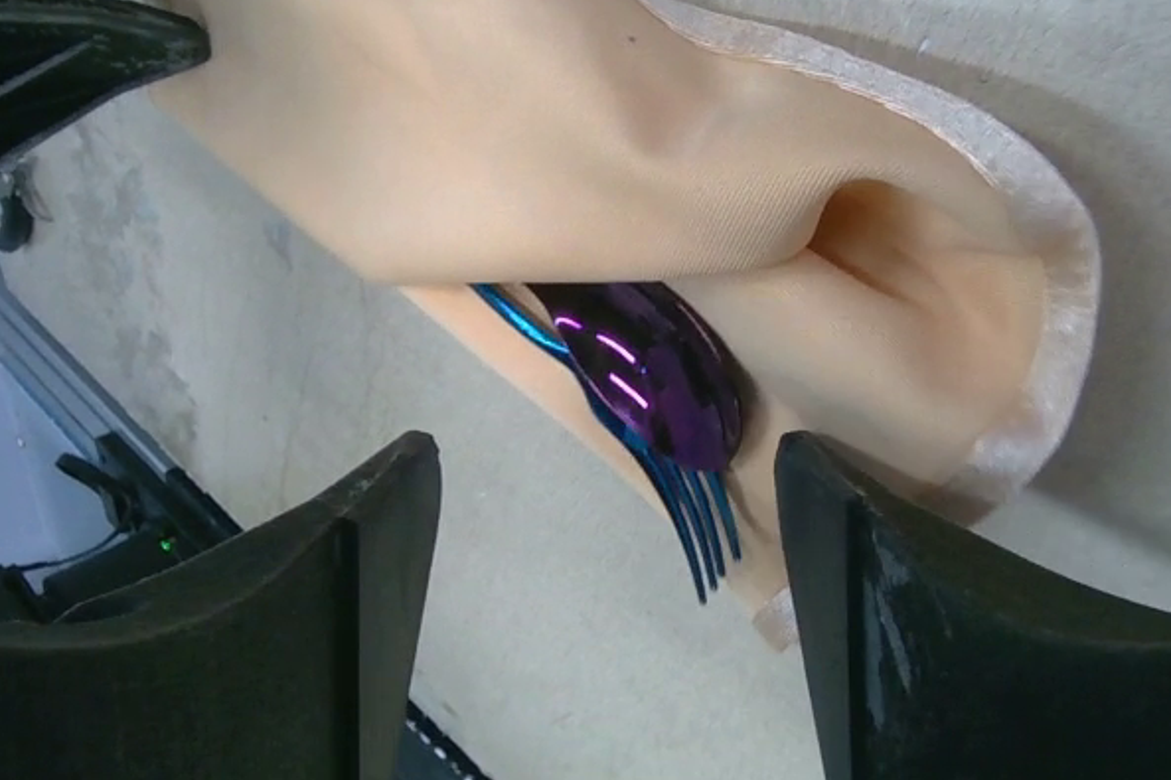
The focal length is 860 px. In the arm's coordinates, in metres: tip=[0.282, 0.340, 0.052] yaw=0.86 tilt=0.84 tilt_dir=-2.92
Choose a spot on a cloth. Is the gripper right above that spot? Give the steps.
Cloth: at (510, 123)
Where the gripper would land: (675, 408)
Error right in the image ≈ -0.037 m
Error up in the image ≈ 0.049 m
Image right, in the arm's axes = (cos(yaw), sin(yaw)) = (cos(0.86), sin(0.86)) = (0.652, 0.758)
Image up, in the arm's axes = (-sin(yaw), cos(yaw)) = (-0.758, 0.652)
Move = error right × image right + error up × image up = -0.037 × (0.652, 0.758) + 0.049 × (-0.758, 0.652) = (-0.061, 0.004) m
Goal = tip + move = (0.282, 0.340) + (-0.061, 0.004) = (0.221, 0.344) m
Distance to move = √((-0.061)² + 0.004²) = 0.061 m
Lined up (within 0.02 m)? 0.061 ≥ 0.02, so no
